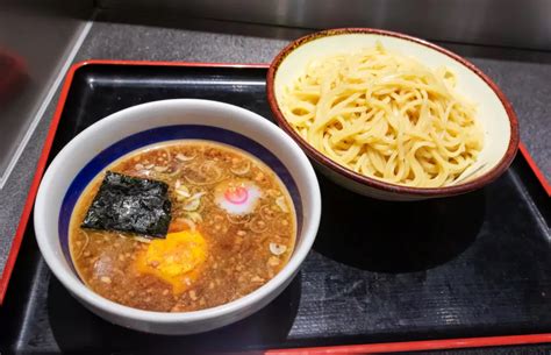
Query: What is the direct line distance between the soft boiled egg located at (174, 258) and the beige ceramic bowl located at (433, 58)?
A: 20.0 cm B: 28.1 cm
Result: B
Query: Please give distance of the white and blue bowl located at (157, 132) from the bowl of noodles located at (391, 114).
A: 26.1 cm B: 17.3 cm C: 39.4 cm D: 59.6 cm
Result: B
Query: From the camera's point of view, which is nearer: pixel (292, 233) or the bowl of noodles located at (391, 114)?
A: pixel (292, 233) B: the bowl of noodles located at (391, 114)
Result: A
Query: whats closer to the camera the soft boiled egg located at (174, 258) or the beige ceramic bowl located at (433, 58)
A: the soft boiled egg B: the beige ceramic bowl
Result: A
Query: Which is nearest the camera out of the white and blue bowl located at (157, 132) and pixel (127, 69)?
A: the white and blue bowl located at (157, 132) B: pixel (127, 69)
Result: A
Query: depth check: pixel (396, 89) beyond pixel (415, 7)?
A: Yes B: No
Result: B
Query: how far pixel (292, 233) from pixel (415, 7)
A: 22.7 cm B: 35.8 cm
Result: B
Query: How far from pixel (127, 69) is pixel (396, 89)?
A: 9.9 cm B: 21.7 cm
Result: B
